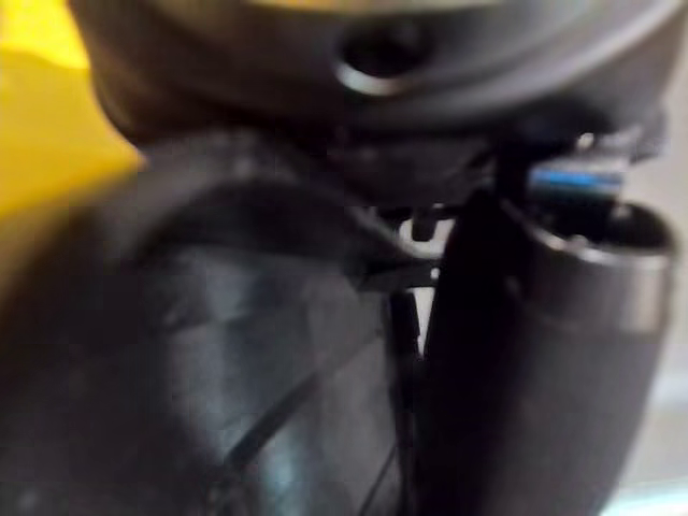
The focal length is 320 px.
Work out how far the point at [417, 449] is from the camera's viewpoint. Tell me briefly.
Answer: Maybe 71 millimeters.
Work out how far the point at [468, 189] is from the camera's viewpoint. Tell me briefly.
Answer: Maybe 62 millimeters.
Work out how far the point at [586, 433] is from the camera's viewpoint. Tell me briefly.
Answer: Maybe 49 millimeters.
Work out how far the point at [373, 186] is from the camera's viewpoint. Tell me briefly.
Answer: Maybe 64 millimeters.
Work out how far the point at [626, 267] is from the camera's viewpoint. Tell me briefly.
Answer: Maybe 41 millimeters.
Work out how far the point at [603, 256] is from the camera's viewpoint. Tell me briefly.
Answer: Maybe 41 millimeters.
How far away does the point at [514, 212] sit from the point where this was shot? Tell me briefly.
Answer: Somewhere near 48 millimeters.
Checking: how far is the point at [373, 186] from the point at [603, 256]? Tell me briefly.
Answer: Roughly 39 millimeters.
